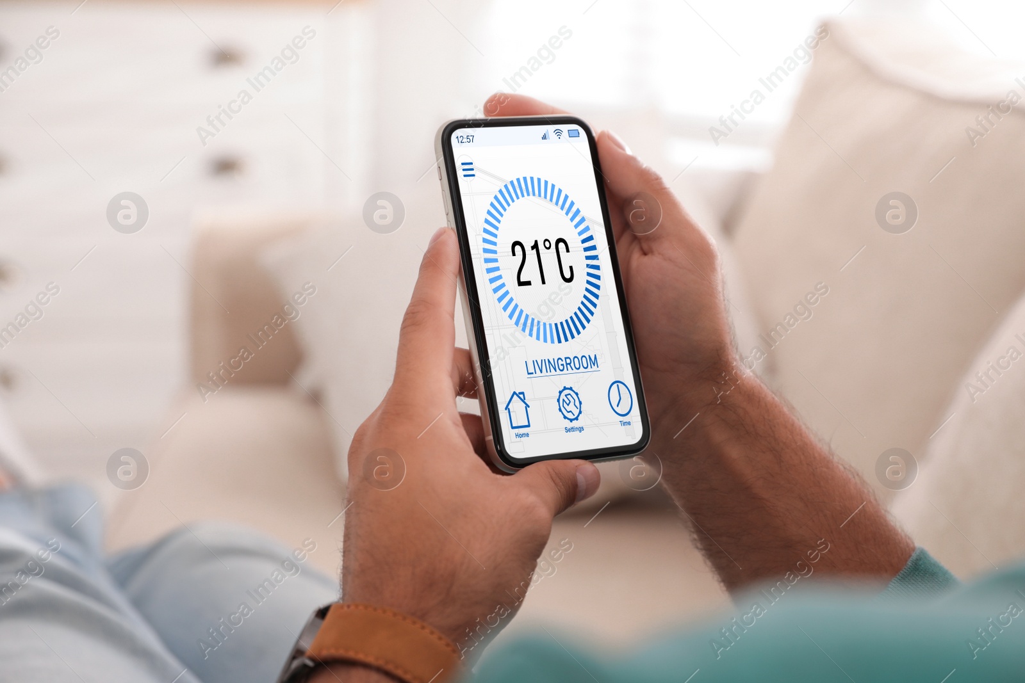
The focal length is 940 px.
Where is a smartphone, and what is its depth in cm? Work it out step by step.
Location: (541, 291)
Edges: (507, 119), (577, 457)
Span in pixels = √((577 - 507)² + (457 - 119)²) = 345 px
Physical span ≈ 14.2 cm
Depth = focal length × physical span / span in pixels = 940 × 14.2 / 345 = 38.7 cm
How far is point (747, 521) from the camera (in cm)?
40.4
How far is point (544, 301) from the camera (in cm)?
38.3
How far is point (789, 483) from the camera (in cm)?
40.1
